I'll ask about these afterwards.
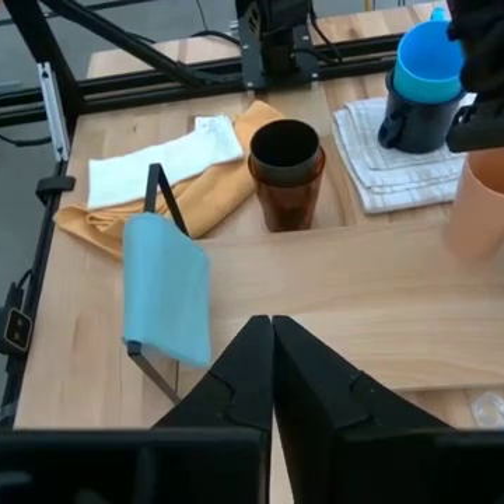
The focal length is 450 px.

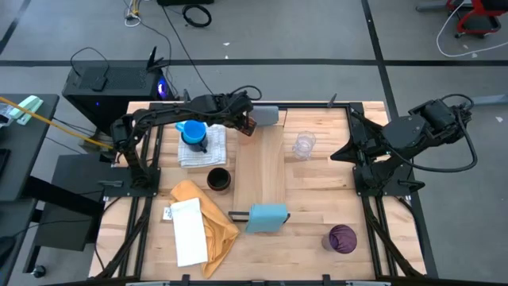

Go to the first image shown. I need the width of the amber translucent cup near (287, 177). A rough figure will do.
Probably around 0.08 metres.
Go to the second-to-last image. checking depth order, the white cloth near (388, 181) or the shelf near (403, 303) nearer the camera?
The nearer one is the shelf.
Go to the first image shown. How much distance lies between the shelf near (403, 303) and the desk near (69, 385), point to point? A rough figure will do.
0.39 metres
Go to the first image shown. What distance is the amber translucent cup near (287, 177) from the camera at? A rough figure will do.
That's 0.50 metres.
